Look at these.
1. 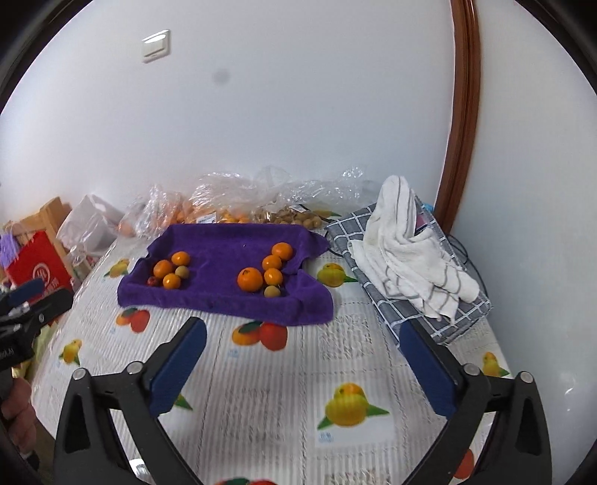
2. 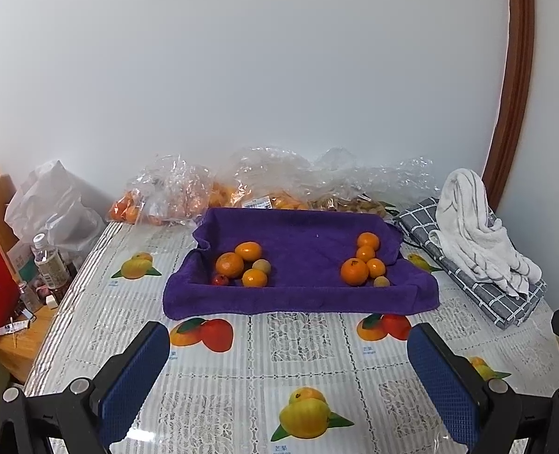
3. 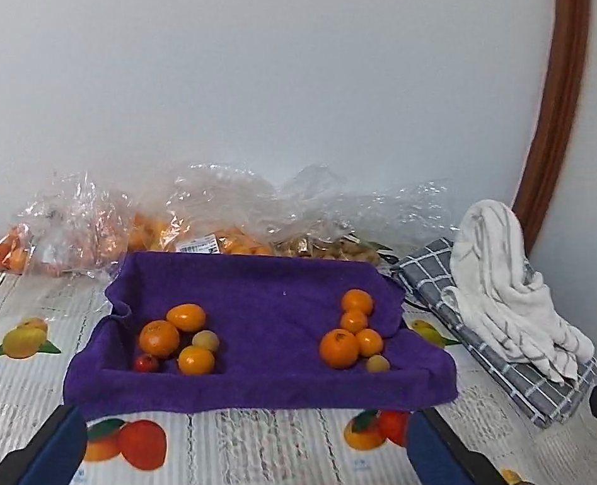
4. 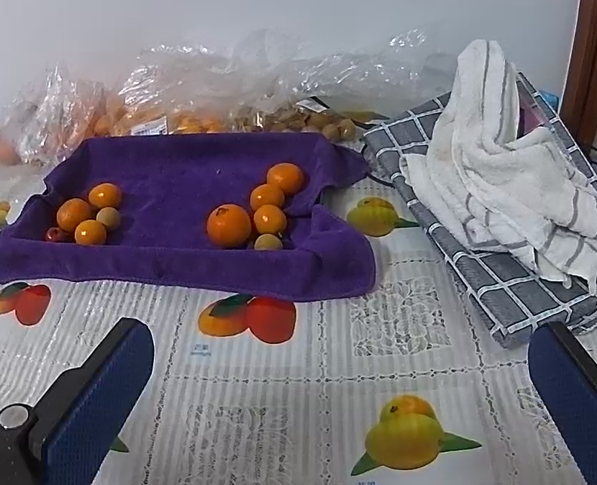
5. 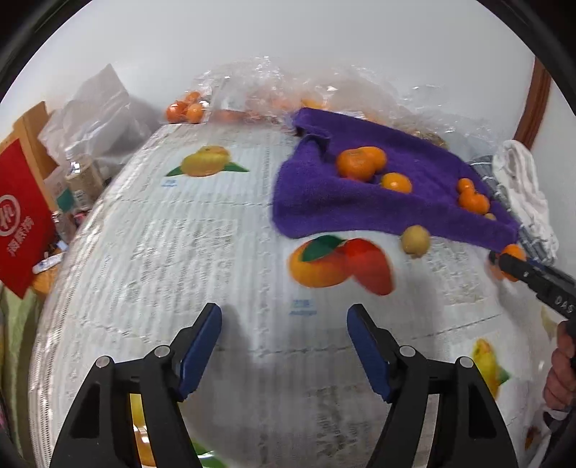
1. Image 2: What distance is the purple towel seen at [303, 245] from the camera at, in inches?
19.5
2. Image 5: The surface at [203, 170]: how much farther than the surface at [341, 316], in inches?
3.0
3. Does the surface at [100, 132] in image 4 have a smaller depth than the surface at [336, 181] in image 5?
no
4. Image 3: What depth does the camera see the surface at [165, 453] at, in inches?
10.8
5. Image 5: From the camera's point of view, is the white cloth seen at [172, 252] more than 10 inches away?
no
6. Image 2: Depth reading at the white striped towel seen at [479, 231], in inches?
16.3
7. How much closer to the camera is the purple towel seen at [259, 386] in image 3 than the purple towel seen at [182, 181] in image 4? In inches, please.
7.4
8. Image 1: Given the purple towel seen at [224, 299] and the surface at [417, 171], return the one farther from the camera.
surface at [417, 171]
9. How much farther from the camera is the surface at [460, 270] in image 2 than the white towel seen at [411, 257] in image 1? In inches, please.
3.3
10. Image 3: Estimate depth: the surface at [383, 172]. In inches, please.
25.4
